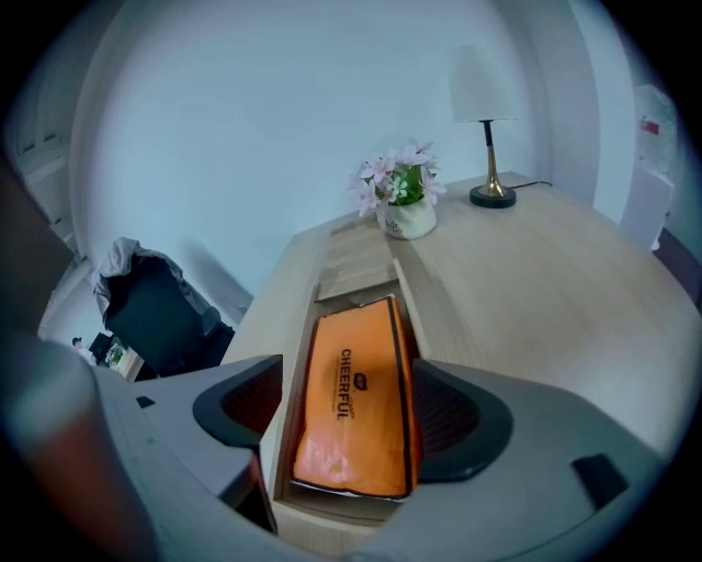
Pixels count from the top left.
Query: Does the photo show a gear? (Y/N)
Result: N
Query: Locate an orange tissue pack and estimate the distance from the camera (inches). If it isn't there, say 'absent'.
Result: [354, 398], 4 inches
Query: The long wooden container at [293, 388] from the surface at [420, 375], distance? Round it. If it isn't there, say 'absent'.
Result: About 4 inches
